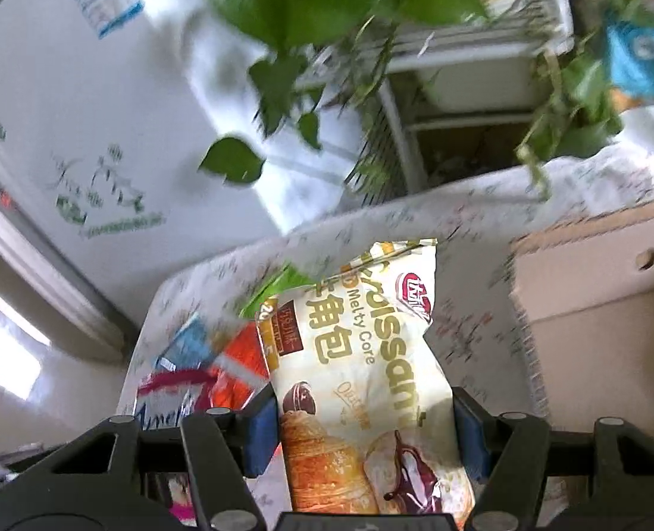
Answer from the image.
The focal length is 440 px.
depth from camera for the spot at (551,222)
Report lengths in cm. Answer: 34.8 cm or so.
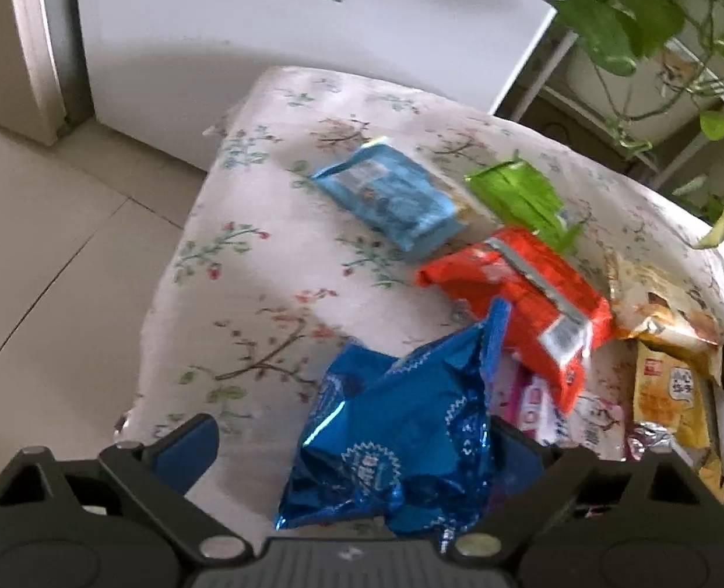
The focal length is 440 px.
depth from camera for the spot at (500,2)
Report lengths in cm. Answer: 25.5 cm or so.
